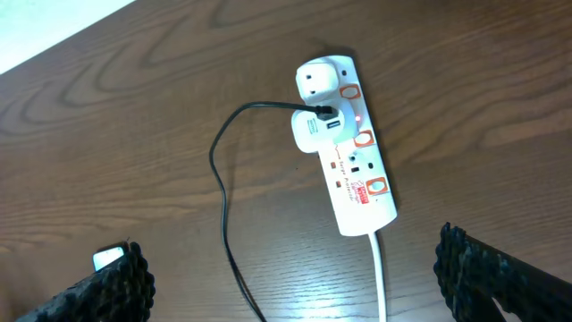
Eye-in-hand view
lateral move to align with the white adapter at (x=338, y=137):
5.5 cm to the right
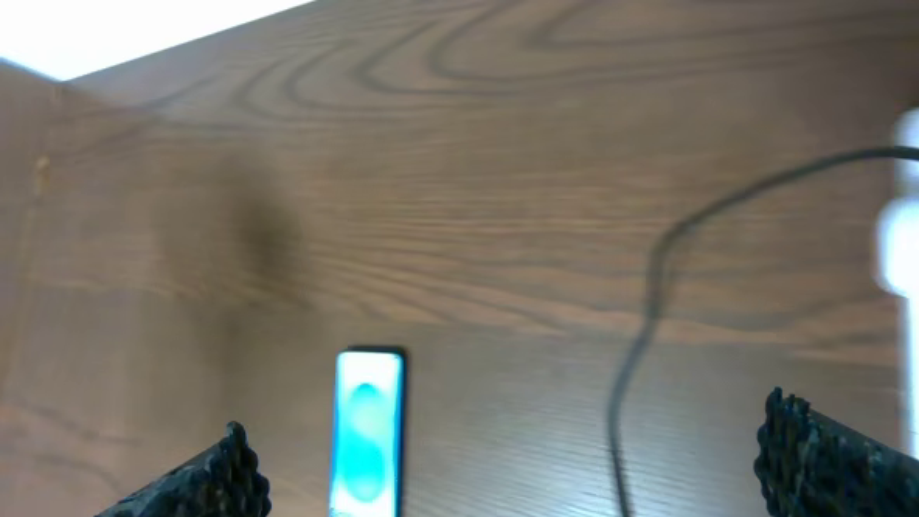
lateral move to align with the phone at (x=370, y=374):
11.1 cm to the left
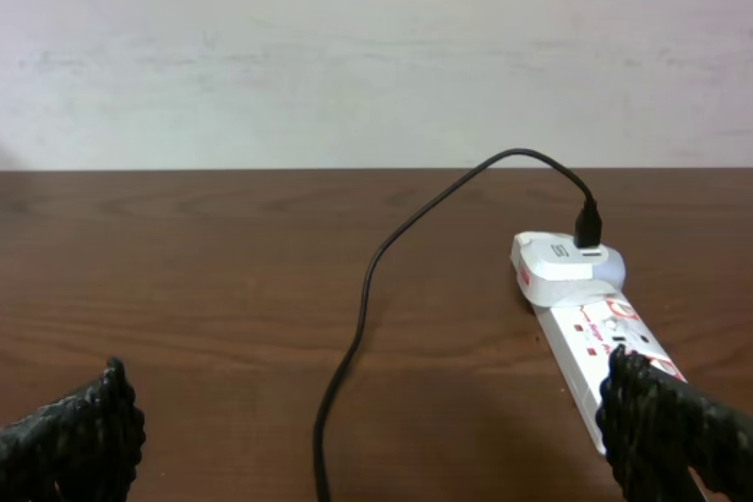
lateral move to align with the white adapter at (x=571, y=278):
14.3 cm to the right
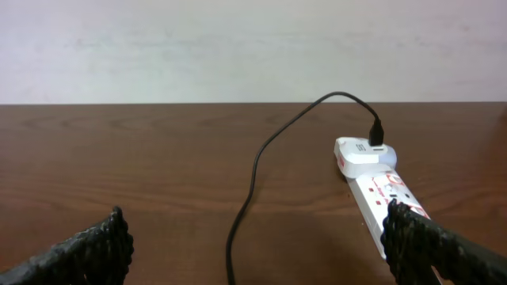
lateral move to align with the white adapter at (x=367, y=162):
14.3 cm to the right
